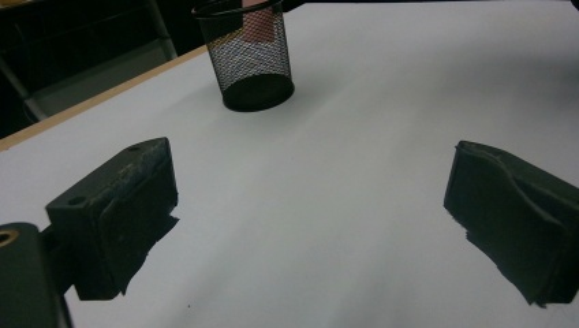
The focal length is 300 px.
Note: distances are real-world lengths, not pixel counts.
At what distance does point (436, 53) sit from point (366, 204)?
274 mm

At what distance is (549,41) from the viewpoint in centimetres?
35.3

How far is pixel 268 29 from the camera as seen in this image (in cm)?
27.6

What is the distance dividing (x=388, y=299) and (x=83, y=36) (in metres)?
1.864

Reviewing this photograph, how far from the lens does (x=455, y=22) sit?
45.6cm

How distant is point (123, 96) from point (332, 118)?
302 mm

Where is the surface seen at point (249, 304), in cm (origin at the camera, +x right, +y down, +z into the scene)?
(-2.1, 7.2, 15.1)

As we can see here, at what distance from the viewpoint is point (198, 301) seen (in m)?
0.157

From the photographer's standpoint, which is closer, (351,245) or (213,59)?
(351,245)

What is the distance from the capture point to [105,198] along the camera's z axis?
0.214ft

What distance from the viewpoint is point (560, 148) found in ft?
0.681

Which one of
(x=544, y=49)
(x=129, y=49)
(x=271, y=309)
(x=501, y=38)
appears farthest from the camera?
(x=129, y=49)

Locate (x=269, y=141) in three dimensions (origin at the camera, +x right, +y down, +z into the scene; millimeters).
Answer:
(-18, -20, 268)

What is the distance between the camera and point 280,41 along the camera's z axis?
29.6 cm

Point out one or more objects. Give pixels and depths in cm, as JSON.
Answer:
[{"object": "cup", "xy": [251, 58], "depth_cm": 28.5}]

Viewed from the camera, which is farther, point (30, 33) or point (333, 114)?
point (30, 33)

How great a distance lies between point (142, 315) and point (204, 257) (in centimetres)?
4.2

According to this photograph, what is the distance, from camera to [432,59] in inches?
14.06
